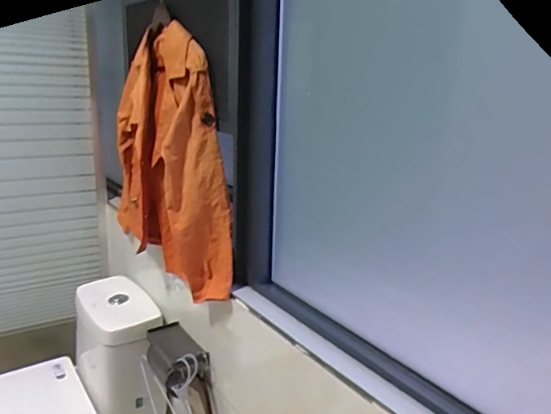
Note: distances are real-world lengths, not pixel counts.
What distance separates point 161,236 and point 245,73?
50.9cm

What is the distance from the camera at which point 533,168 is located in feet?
7.257

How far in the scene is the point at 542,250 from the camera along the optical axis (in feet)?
7.129

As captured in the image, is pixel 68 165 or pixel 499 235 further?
pixel 499 235

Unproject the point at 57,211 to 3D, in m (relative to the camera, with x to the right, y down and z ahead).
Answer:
(-0.710, 0.014, 1.645)

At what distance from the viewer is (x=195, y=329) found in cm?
132.1

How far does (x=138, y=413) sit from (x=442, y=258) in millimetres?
1318

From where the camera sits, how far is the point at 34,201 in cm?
160.2

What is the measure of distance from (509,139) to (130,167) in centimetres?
163.6

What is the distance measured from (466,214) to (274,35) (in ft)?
5.414

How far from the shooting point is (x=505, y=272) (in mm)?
2116

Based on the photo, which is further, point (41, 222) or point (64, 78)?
point (41, 222)

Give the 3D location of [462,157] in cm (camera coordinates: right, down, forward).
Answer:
(82.4, -21.8, 222.8)

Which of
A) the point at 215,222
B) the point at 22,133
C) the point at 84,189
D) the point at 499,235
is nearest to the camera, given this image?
the point at 215,222

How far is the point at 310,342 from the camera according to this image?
0.976 metres

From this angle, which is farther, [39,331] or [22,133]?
[39,331]

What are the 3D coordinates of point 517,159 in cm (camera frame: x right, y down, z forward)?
(106.9, -20.8, 222.9)

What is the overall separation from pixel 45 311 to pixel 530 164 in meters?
2.052

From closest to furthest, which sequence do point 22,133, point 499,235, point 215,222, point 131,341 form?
1. point 215,222
2. point 131,341
3. point 22,133
4. point 499,235

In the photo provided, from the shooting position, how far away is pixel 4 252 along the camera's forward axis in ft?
5.174

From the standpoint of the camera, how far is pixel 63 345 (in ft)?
5.894

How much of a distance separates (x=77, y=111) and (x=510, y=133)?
175.2 cm

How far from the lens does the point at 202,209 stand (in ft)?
3.627
